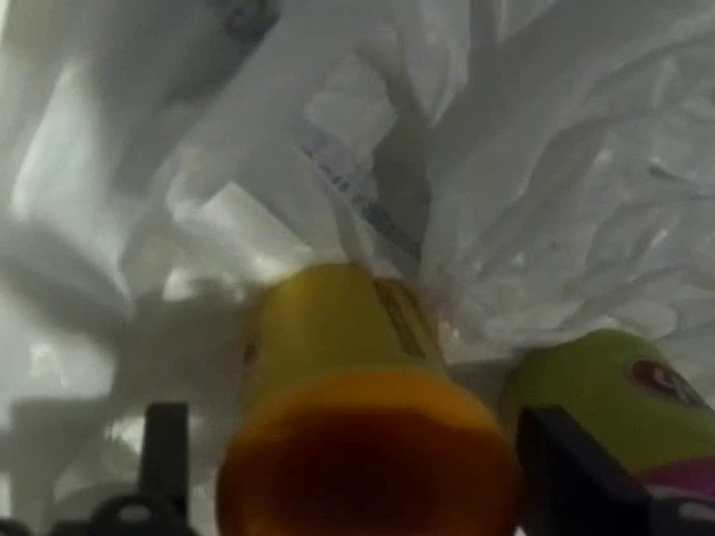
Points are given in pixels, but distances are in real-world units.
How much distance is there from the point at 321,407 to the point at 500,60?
0.235 feet

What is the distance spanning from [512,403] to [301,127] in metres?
0.078

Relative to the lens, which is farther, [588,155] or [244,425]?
[588,155]

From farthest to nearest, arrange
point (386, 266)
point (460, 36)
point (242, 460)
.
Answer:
point (386, 266)
point (460, 36)
point (242, 460)

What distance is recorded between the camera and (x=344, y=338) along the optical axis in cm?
16.3

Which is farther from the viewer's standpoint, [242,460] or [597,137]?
[597,137]

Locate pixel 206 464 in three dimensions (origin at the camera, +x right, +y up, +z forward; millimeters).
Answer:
(-33, -43, 200)

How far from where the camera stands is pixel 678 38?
0.588 feet

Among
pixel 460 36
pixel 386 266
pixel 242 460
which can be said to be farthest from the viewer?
pixel 386 266

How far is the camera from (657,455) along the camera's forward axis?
17.3cm

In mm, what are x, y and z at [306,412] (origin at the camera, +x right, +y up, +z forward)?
(-8, -23, 150)

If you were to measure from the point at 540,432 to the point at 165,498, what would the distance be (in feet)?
0.220

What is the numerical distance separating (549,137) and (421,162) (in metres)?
0.024

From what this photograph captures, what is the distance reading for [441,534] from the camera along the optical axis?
163mm

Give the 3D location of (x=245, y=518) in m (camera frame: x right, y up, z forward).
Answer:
(-0.019, -0.043, 0.155)

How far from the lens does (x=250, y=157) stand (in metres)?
0.171

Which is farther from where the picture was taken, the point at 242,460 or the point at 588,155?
the point at 588,155

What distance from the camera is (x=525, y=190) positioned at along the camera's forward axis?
18.9 cm

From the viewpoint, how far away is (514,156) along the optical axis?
0.609ft

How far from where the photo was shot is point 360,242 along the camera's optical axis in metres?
0.190

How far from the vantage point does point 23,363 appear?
13.2cm

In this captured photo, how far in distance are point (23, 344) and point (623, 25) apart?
117 mm
